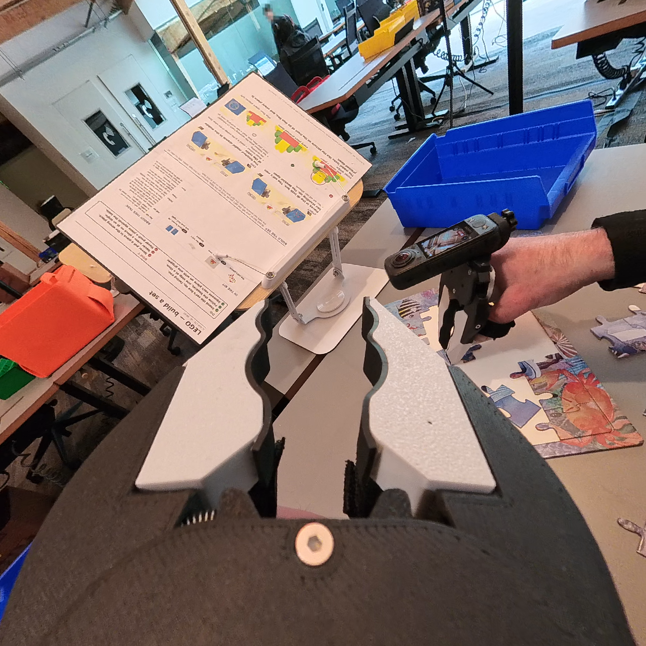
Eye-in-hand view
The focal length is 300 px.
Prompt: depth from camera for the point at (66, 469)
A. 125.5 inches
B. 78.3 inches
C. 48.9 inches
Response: B. 78.3 inches

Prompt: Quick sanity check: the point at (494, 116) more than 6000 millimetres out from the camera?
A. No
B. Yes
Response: A. No

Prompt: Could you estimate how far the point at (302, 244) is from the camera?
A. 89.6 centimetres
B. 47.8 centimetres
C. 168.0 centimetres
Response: B. 47.8 centimetres

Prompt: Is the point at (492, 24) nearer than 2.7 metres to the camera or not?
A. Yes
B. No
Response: B. No

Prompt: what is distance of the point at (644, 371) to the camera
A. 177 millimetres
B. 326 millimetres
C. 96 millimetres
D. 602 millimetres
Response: B. 326 millimetres

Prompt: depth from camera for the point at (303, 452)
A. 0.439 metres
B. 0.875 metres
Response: A. 0.439 metres

